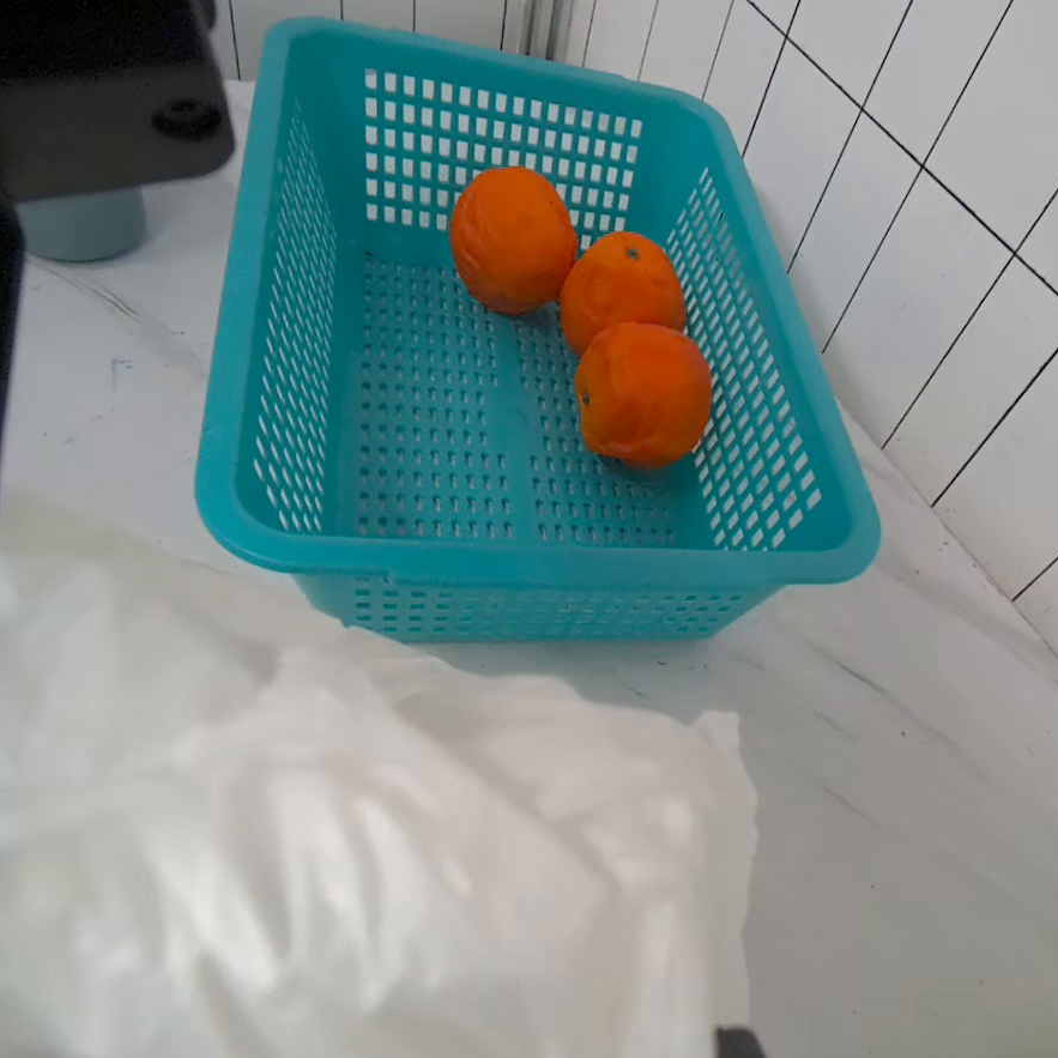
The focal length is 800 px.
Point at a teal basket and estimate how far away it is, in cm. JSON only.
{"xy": [401, 476], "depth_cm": 42.6}
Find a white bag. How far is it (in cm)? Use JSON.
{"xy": [26, 900], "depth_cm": 4.8}
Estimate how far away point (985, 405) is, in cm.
48.5
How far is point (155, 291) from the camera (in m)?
0.450
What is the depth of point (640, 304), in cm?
44.9
